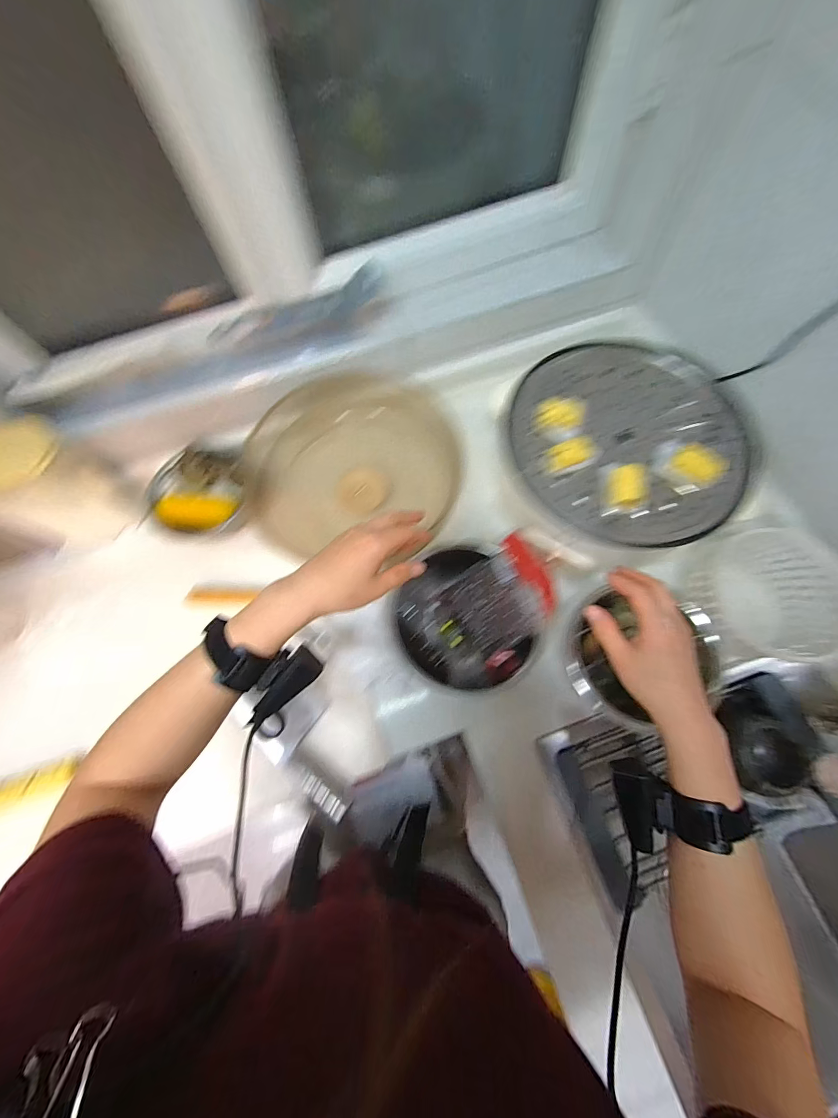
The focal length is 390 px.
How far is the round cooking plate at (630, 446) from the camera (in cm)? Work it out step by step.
Edges: (504, 446), (757, 446)
Physical size: about 37.6 cm
Size in the image = 757 - 504 = 253 px
Distance = focal length * physical size / size in the image = 390 * 37.6 / 253 = 58.0 cm
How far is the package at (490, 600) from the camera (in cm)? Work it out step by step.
Edges: (433, 652), (548, 566)
Physical size: about 22.0 cm
Size in the image = sqrt((548 - 433)^2 + (652 - 566)^2) = 144 px
Distance = focal length * physical size / size in the image = 390 * 22.0 / 144 = 59.6 cm
